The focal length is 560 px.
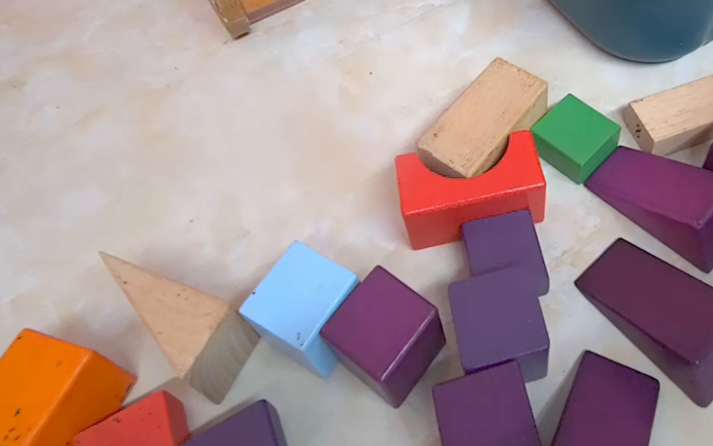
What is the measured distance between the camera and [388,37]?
0.311 meters

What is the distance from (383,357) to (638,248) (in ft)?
0.349

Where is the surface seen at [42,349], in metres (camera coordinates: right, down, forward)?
(-0.098, 0.037, 0.225)

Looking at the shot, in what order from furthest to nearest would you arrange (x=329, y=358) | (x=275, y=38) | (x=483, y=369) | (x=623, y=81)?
1. (x=275, y=38)
2. (x=623, y=81)
3. (x=329, y=358)
4. (x=483, y=369)

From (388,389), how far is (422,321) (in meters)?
0.023

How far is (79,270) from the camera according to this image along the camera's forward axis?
0.279m

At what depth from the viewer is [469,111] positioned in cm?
23.4

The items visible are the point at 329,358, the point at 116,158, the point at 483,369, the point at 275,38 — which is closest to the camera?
the point at 483,369

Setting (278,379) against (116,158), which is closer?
(278,379)

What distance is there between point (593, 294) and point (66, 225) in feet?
0.760

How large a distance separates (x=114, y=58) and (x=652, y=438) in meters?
0.324

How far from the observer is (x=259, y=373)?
0.760ft

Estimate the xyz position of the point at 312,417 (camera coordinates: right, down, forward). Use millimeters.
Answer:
(-12, 64, 218)

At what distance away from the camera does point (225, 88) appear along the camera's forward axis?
31.8 cm

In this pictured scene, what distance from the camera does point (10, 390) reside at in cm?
22.1

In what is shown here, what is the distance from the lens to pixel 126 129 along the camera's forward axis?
0.317 meters

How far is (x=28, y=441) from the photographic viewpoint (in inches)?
8.30

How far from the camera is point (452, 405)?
17.7cm

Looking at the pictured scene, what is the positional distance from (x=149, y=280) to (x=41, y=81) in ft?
0.583

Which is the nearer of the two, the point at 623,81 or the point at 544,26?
the point at 623,81

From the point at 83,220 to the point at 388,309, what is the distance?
16.1cm

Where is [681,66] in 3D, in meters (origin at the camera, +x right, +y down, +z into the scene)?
(0.167, -0.076, 0.253)

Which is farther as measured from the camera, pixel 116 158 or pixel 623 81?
pixel 116 158
